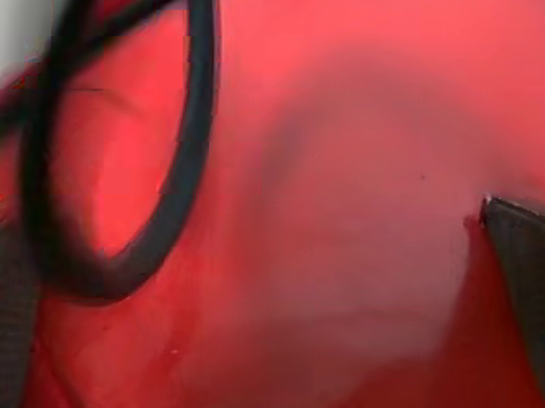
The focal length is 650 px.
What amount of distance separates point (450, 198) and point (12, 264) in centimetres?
6.8

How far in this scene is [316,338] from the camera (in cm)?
9.8

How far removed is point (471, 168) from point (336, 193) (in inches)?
0.91

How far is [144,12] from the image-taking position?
0.354 ft

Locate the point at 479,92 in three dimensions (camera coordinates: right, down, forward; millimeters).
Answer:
(35, -19, 113)

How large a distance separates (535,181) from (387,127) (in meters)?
0.03

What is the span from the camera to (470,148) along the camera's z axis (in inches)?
4.35

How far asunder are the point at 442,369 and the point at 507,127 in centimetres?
4.3

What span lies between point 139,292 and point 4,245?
0.95 inches

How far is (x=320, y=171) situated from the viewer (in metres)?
0.11

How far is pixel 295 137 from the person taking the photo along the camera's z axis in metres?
0.11

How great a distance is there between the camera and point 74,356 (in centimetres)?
9.0

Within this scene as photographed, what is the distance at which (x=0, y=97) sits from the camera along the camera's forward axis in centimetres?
10.1

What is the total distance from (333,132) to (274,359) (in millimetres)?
38

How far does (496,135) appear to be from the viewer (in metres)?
0.11

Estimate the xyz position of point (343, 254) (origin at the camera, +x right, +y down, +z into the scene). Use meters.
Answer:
(0.011, 0.008, 0.103)

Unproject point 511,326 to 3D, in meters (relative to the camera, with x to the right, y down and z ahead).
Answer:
(0.035, 0.018, 0.101)

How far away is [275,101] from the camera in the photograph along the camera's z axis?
0.11m
